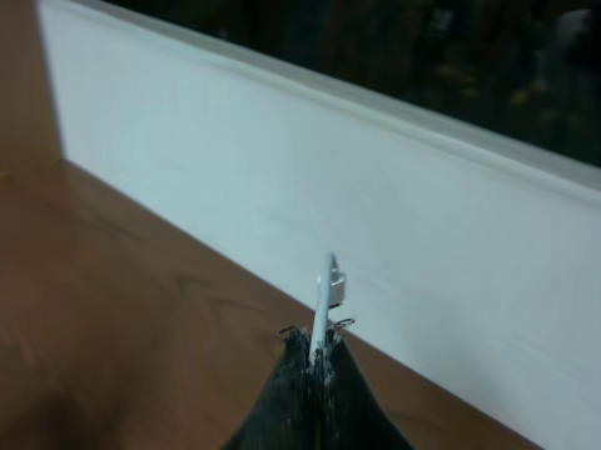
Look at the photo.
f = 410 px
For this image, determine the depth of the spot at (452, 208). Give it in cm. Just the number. 50.5
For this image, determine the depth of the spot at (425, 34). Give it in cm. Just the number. 137.8
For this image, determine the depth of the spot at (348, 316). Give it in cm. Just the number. 68.1
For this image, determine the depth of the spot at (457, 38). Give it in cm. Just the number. 133.1
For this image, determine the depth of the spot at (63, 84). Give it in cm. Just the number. 88.4
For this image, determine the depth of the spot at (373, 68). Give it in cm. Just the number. 151.3
